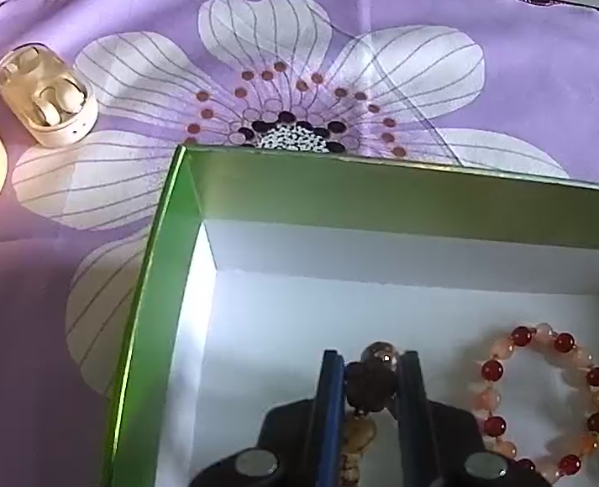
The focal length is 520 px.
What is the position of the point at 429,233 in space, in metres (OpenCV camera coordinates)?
(0.041, -0.003, 0.159)

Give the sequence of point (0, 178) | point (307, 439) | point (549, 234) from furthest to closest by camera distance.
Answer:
point (0, 178) → point (549, 234) → point (307, 439)

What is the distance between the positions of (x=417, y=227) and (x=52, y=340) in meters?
0.141

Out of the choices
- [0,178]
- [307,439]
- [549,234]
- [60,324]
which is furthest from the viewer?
[0,178]

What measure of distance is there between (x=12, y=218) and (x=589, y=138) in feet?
0.949

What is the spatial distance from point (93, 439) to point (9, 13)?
27.7 centimetres

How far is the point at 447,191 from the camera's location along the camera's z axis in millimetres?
139

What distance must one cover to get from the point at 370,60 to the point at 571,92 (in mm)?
119

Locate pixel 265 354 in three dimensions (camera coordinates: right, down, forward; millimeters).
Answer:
(-12, 39, 180)

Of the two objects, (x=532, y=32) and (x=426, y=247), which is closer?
(x=426, y=247)

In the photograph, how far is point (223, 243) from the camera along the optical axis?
0.177 meters

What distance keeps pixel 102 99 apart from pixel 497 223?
0.199m

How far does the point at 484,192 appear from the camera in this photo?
0.452 ft

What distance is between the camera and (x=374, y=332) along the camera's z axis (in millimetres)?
184

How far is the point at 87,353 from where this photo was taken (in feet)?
0.589

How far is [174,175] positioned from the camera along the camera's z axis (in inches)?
5.07

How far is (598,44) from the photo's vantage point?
28.2 centimetres

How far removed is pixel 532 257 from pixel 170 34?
0.222m

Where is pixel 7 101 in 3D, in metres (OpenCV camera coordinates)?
(-0.151, -0.070, 0.227)

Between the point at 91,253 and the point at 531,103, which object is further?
the point at 531,103

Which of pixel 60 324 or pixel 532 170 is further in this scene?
pixel 532 170

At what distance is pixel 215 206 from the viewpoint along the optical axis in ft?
0.512

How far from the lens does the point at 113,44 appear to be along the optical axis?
0.264 meters
